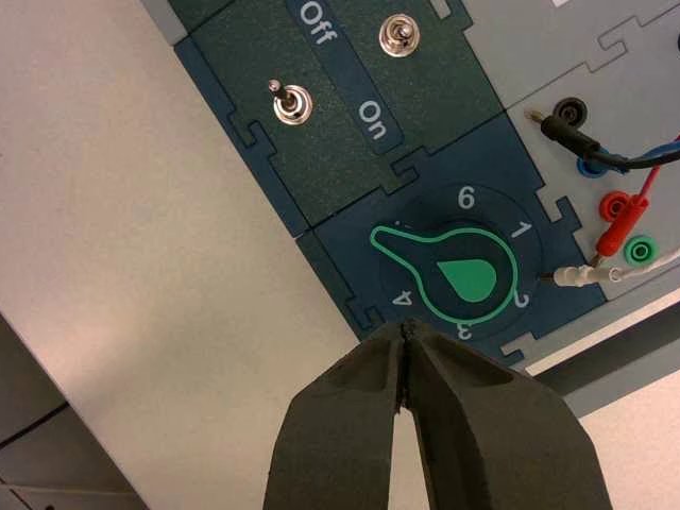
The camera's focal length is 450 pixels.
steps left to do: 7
Q1. What's farther from the viewpoint: the spot at pixel (120, 324) or the spot at pixel (494, 203)?
A1. the spot at pixel (120, 324)

Q2. how far away is the green knob at pixel (455, 279) from the camera in this shot
Measure in m. No need to be exact.
A2. 0.18 m

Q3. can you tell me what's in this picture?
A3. a dark gripper is over a pale surface next to a panel with toggle switches, a green-outlined dial and some plugs on wires.

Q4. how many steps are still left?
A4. 7 steps

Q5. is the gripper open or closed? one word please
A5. closed

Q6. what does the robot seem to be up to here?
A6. working the controls on a panel

Q7. Depth of the spot at pixel (235, 123) from the viewer? Measure in m. No need to be exact.
A7. 0.20 m

